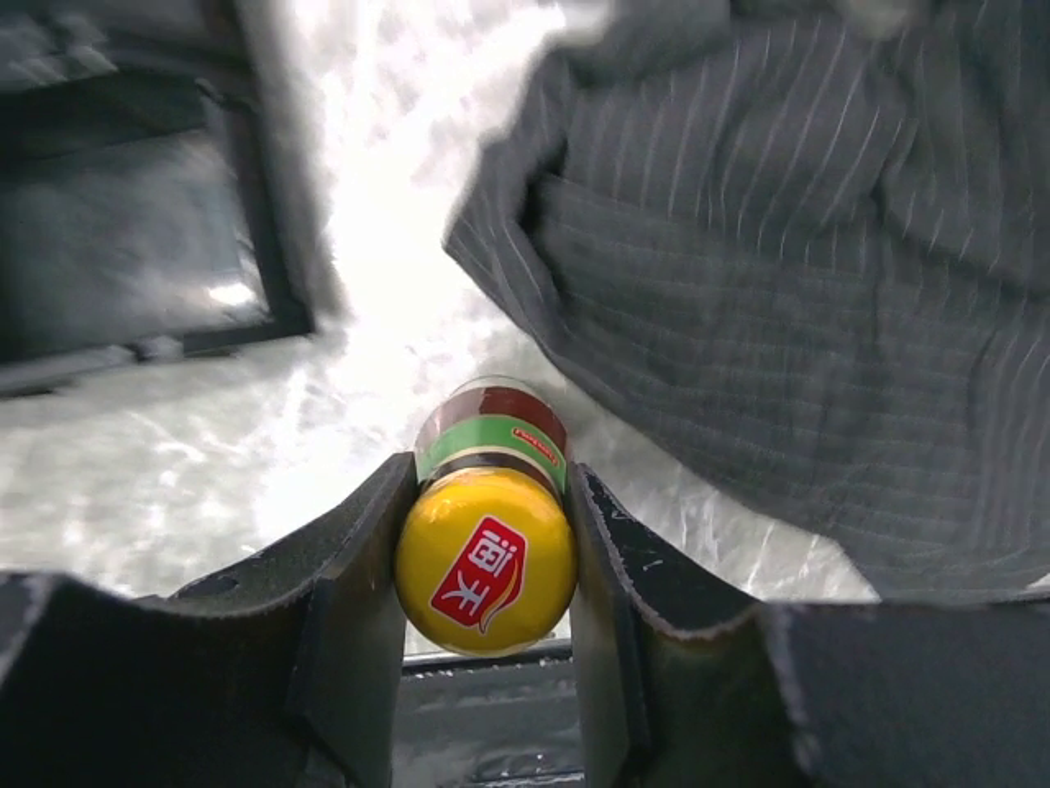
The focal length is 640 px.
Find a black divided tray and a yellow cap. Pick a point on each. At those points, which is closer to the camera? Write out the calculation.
Black divided tray: at (143, 253), depth ≈ 31.3 cm
Yellow cap: at (486, 549), depth ≈ 11.4 cm
Compare the depths: 11.4 < 31.3
Closer to the camera: yellow cap
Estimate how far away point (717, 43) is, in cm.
25.2
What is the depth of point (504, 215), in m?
0.258
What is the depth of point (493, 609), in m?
0.115
